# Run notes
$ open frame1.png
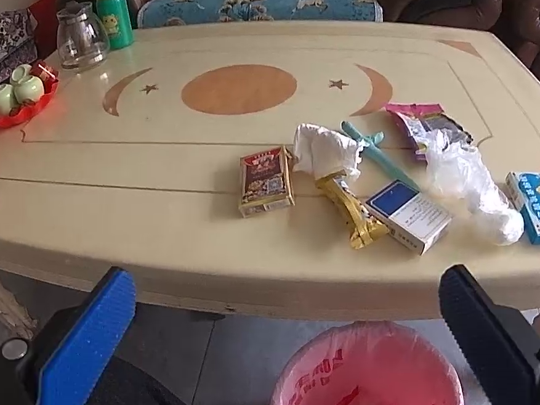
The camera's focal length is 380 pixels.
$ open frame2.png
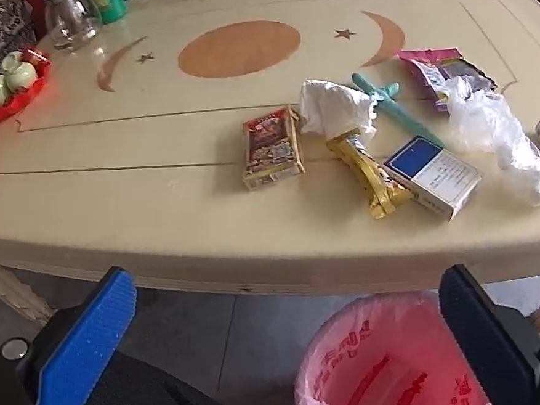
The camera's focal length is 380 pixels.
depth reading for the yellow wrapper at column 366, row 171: 343 millimetres.
